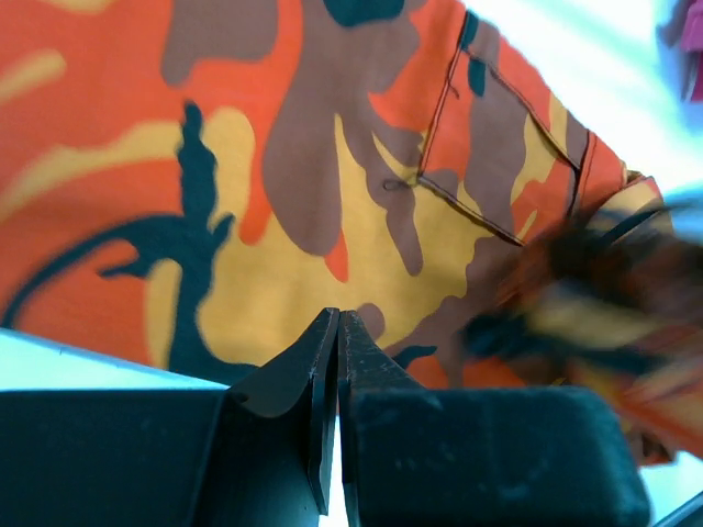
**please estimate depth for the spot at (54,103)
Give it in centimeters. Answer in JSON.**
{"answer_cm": 15.9}

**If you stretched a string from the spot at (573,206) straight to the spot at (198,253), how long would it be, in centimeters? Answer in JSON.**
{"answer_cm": 29.5}

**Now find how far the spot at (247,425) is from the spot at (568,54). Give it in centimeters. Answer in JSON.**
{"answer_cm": 40.8}

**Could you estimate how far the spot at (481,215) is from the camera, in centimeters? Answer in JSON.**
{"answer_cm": 29.1}

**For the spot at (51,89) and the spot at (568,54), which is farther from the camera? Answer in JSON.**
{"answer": "spot at (568,54)"}

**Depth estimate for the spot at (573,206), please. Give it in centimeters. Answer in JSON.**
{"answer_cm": 34.5}

